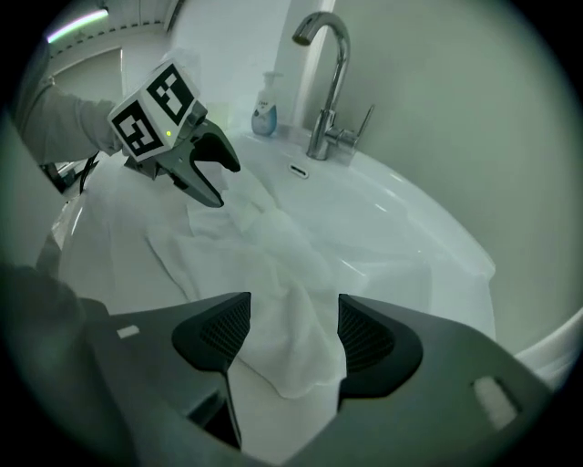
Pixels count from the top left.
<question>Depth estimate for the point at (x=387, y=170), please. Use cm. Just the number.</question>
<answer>24.6</answer>
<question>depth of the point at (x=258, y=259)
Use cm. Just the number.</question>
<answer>22.4</answer>
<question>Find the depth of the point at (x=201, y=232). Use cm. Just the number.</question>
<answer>24.6</answer>
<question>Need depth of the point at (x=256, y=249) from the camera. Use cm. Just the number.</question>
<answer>23.6</answer>
